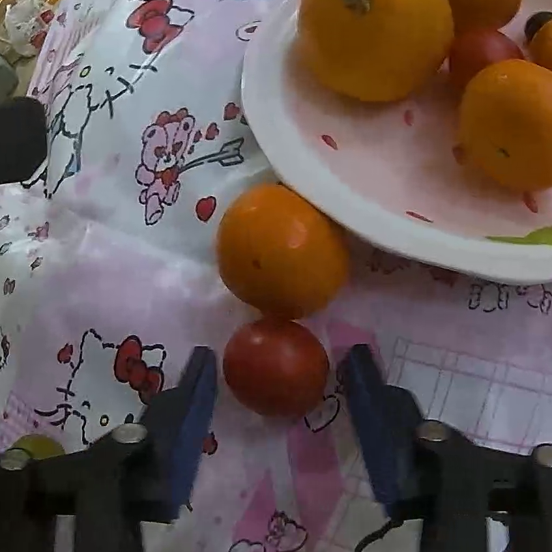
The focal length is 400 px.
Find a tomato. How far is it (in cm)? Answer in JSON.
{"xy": [276, 367], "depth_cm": 11.1}
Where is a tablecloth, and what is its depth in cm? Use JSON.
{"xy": [526, 409], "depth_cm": 9.7}
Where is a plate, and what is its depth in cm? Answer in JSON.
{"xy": [461, 246], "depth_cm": 10.3}
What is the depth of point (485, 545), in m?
0.045
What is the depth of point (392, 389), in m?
0.095
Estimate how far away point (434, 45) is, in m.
0.122
